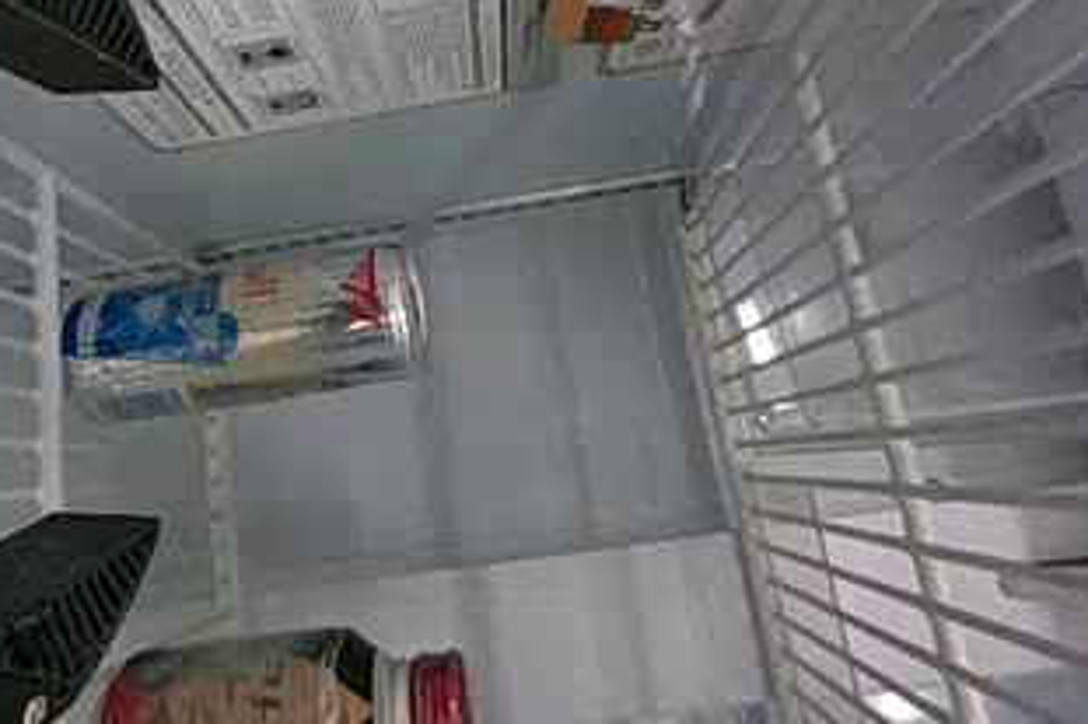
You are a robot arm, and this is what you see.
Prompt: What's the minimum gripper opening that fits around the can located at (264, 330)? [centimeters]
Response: 5.0 centimeters wide.

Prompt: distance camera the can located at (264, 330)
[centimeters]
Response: 27.2 centimeters.

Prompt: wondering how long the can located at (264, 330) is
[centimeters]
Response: I'd put the can located at (264, 330) at 13.1 centimeters.

